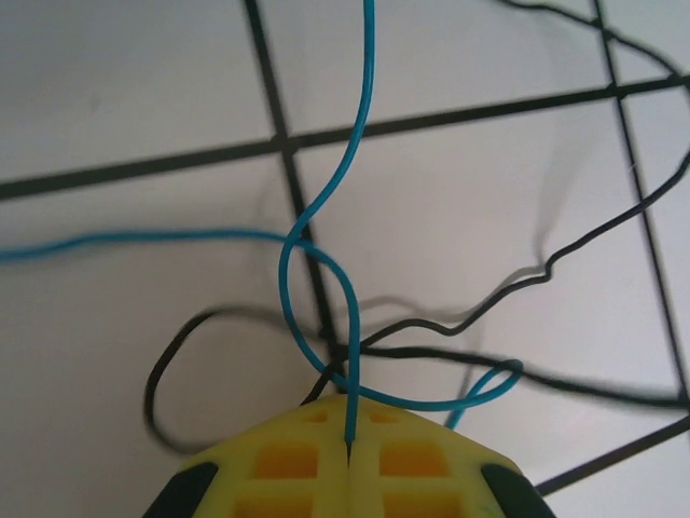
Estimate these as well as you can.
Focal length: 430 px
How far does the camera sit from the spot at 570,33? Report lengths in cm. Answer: The spot at 570,33 sits about 12.0 cm away.
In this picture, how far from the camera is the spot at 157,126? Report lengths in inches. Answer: About 3.6 in from the camera.
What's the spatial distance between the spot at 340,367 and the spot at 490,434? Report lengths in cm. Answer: Somewhere around 4.4 cm.
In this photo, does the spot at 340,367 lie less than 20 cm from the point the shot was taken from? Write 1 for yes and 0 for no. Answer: 1
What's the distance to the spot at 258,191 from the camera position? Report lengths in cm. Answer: The spot at 258,191 sits about 9.6 cm away.
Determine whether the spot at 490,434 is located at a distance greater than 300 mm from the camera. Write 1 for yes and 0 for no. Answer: 0
